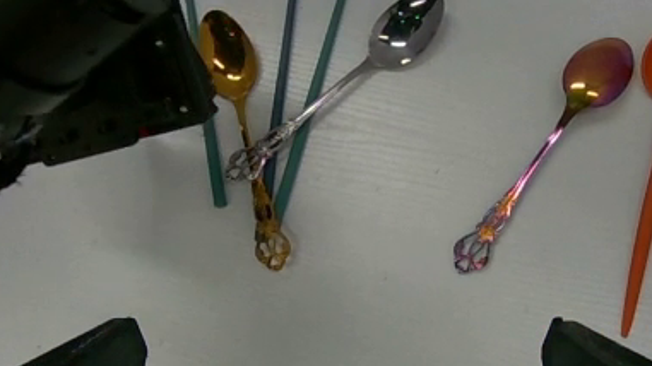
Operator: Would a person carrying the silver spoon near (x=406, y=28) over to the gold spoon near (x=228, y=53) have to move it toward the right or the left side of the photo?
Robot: left
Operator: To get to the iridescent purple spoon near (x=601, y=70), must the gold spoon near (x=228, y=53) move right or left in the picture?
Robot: right
